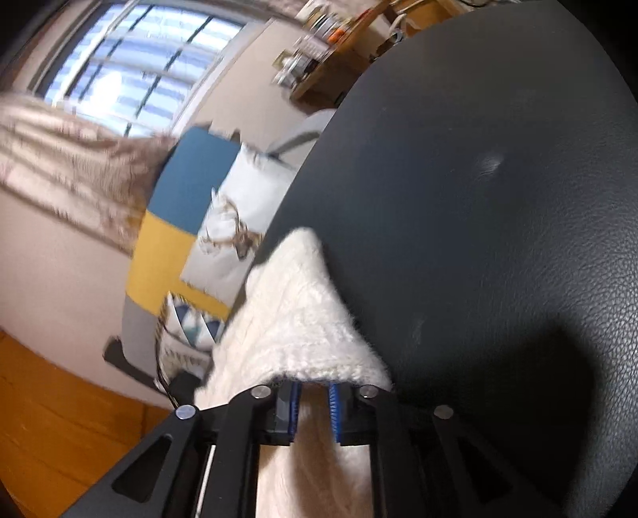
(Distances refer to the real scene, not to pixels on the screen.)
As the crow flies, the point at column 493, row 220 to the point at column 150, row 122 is 159.6 centimetres.
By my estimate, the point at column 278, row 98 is 97.2 centimetres from the camera.
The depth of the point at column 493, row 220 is 8.2 centimetres.
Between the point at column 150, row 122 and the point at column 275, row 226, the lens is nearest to the point at column 275, row 226.
